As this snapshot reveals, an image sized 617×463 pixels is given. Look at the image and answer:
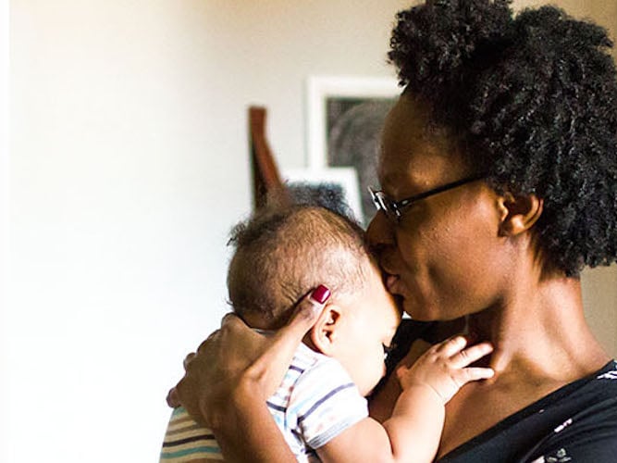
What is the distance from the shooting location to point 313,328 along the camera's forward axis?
142 cm

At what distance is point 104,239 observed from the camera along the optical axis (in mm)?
3612

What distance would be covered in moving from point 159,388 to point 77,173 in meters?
0.57

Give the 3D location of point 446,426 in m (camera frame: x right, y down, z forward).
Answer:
(0.12, 0.17, 1.37)

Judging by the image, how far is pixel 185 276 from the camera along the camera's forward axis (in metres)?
3.74

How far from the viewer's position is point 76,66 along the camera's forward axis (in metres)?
3.54

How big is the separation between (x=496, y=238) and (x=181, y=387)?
0.31 meters

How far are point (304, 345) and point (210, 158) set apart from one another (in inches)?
93.5

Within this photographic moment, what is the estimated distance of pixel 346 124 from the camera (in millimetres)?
3941

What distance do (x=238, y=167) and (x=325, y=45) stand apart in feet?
1.32

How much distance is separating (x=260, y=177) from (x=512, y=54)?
2.56 metres

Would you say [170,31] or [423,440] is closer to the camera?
[423,440]

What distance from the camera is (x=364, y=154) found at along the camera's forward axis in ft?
13.2

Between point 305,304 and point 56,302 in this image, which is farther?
point 56,302

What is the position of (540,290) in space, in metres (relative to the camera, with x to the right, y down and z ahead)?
(0.20, 0.05, 1.36)

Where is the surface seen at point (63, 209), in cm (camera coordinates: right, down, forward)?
(-58, -5, 355)

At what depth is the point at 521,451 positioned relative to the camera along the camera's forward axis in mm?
1280

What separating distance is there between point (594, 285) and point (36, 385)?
1640 mm

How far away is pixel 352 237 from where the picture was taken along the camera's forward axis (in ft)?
4.73

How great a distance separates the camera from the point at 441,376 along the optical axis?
136 centimetres
